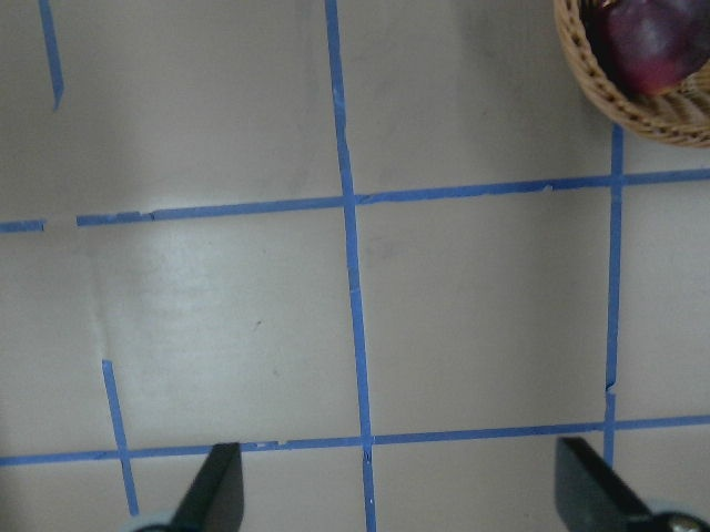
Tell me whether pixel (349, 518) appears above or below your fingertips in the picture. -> below
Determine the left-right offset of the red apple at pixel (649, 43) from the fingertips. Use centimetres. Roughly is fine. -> right 20
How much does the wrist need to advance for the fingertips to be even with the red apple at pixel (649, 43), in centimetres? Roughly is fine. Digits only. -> 23
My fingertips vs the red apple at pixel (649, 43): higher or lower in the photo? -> lower
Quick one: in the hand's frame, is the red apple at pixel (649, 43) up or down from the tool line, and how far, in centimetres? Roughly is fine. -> up 19
